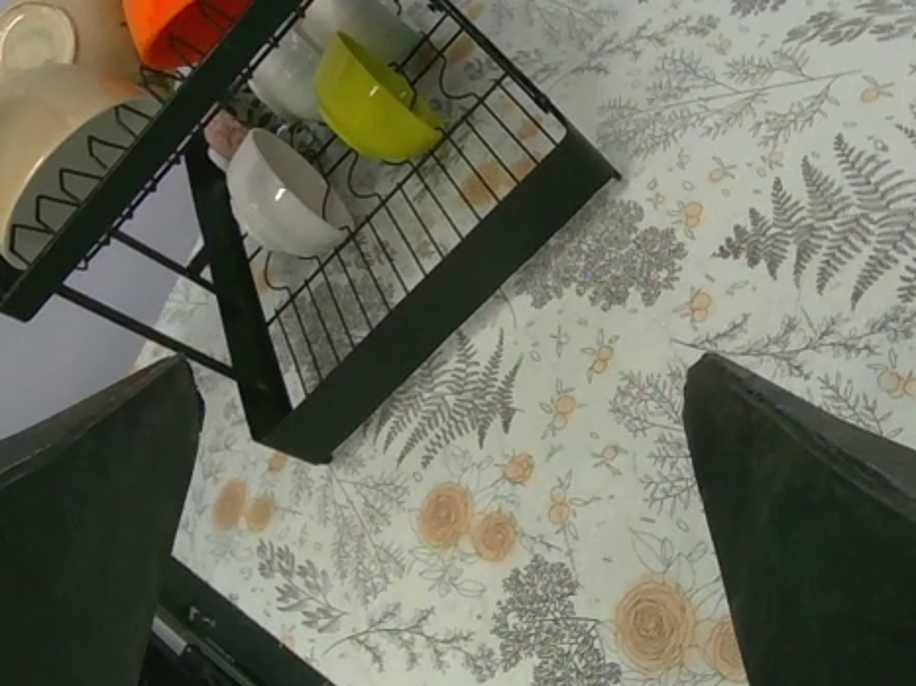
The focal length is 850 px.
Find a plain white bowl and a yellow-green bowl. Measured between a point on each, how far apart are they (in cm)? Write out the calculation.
Plain white bowl: pixel (293, 217), depth ~ 62.2 cm
Yellow-green bowl: pixel (376, 113), depth ~ 60.7 cm
Gap across the image ~ 9.6 cm
Depth gap = 62.2 - 60.7 = 1.5 cm
Straight-line distance = sqrt(gap across the image**2 + depth gap**2) = sqrt(9.6**2 + 1.5**2) = 9.7 cm
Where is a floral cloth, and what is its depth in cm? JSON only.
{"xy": [891, 24], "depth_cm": 45.4}
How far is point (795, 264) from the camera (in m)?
0.43
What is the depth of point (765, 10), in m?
0.52
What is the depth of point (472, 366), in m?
0.54
